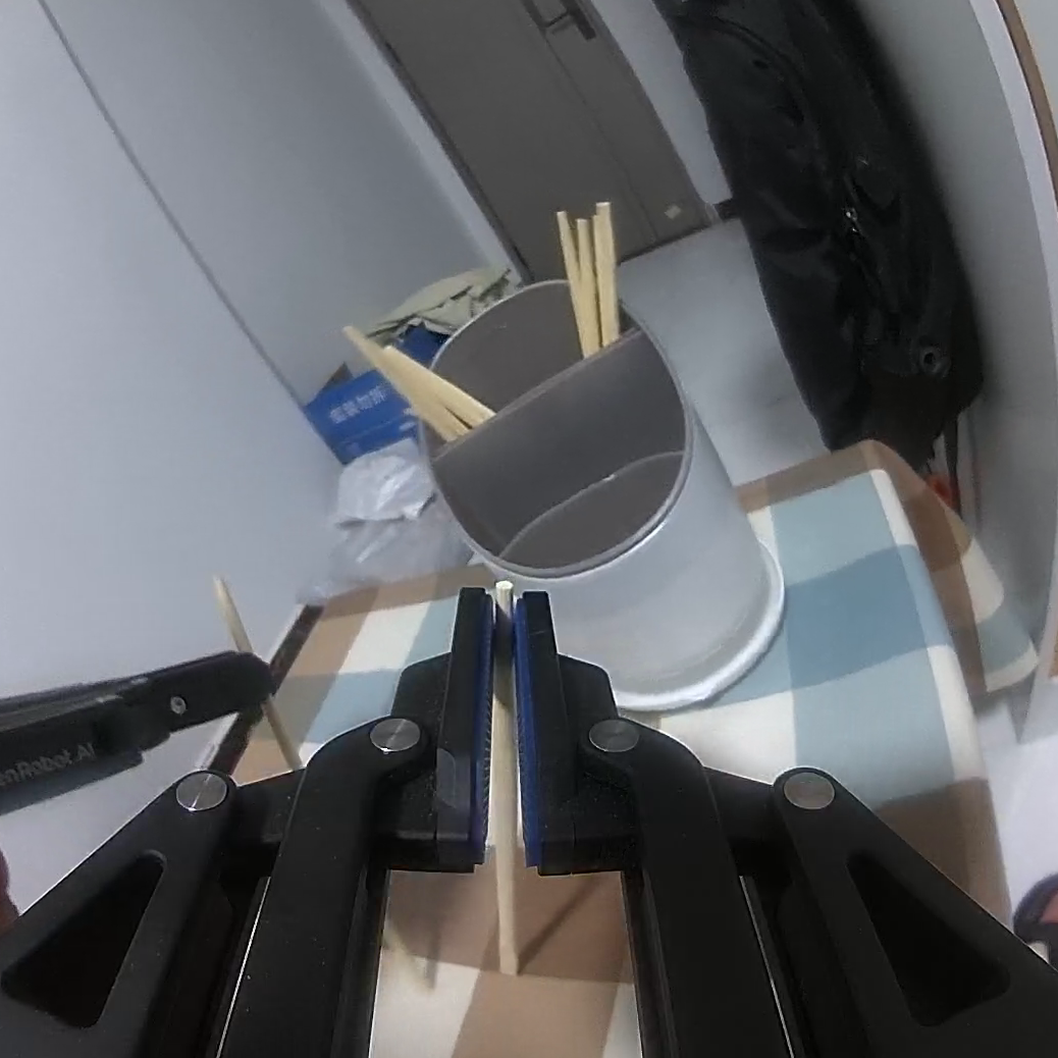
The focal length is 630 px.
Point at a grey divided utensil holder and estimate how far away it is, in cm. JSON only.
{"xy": [594, 491], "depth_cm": 24.5}
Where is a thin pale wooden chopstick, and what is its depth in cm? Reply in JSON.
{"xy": [605, 219], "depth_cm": 24.5}
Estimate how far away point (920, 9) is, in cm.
22.1
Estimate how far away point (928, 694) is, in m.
0.193
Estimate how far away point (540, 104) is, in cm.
227.0
